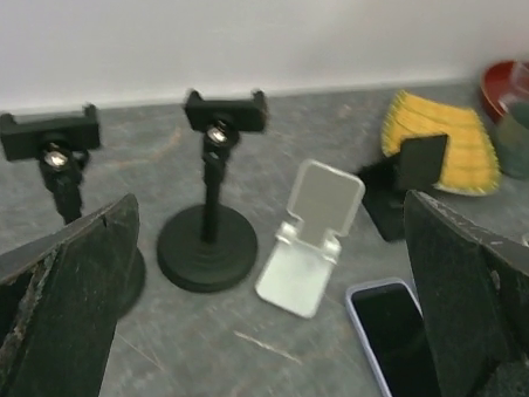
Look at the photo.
Operator: Work out how long the phone stand at (324, 196) is.
Robot: 15.3 cm.
Operator: With the gripper opened to 10 cm, will the phone stand at (324, 196) fit between the fingers? Reply YES or NO.
Robot: YES.
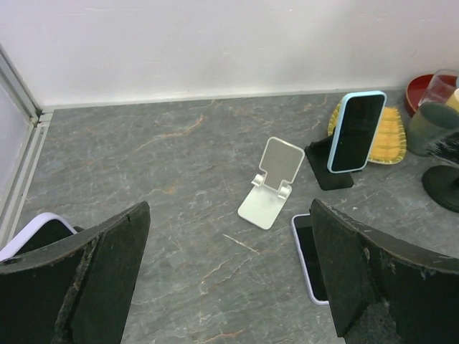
Operator: Work out how long the white phone stand at (260, 208) is.
Robot: 15.2 cm.
Operator: With the gripper opened to 8.8 cm, will the white phone stand at (260, 208) fit between the fingers? Reply YES or NO.
Robot: YES.
